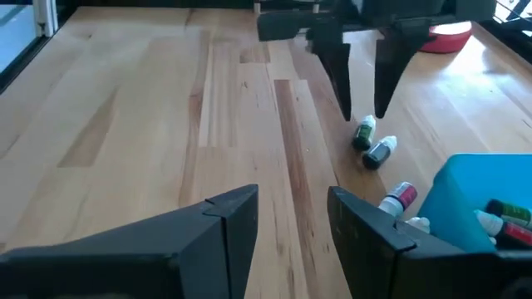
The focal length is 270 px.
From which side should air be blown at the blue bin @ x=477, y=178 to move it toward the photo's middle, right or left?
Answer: Right
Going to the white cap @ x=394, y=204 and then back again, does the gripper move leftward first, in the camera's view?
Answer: No
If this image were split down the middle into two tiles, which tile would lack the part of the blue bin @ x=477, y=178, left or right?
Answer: Left
